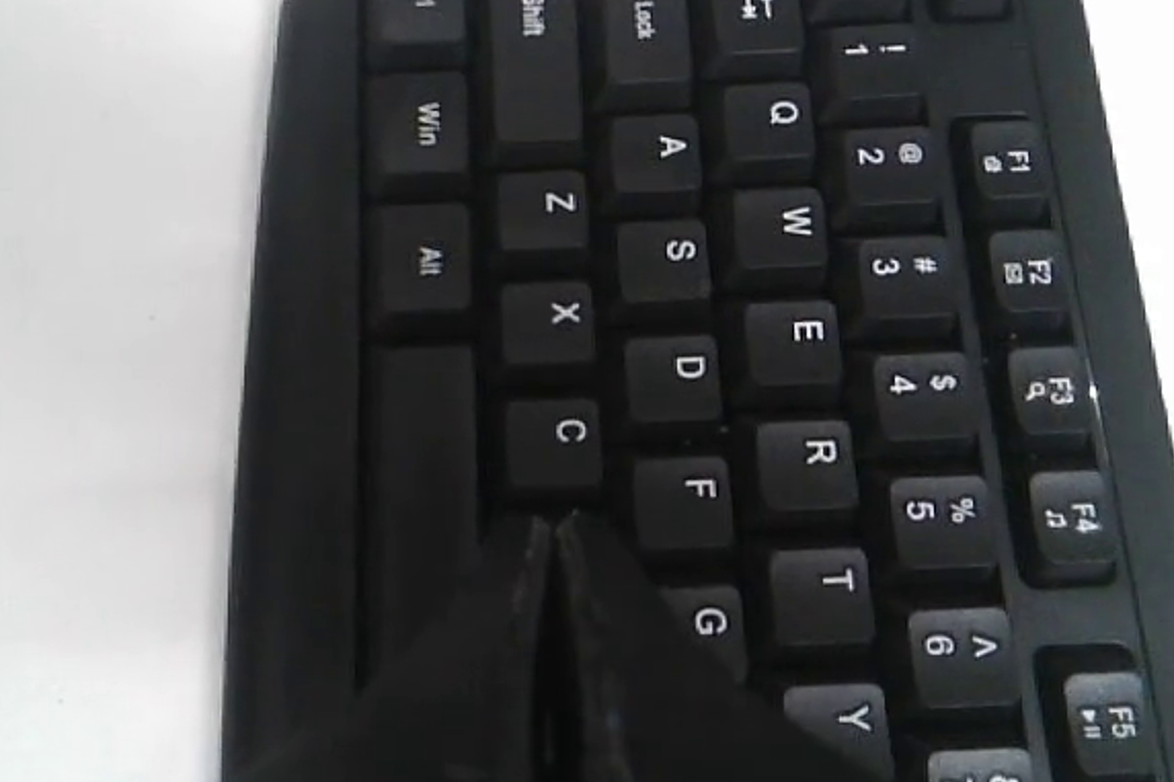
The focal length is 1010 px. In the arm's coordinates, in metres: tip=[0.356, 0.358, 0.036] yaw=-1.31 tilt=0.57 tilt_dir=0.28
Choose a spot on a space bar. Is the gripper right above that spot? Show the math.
Space bar: pixel (421, 501)
Going straight down, the gripper lands at: (545, 628)
Gap right in the picture ≈ -0.019 m
Gap up in the picture ≈ 0.018 m
Picture right, in the arm's axes = (cos(yaw), sin(yaw)) = (cos(-1.31), sin(-1.31)) = (0.258, -0.966)
Picture up, in the arm's axes = (-sin(yaw), cos(yaw)) = (0.966, 0.258)
Move = gap right × picture right + gap up × picture up = -0.019 × (0.258, -0.966) + 0.018 × (0.966, 0.258) = (0.012, 0.023) m
Target = tip + move = (0.356, 0.358) + (0.012, 0.023) = (0.368, 0.381) m
Distance to move = √(0.012² + 0.023²) = 0.026 m
Lined up (within 0.02 m)? 0.026 ≥ 0.02, so no
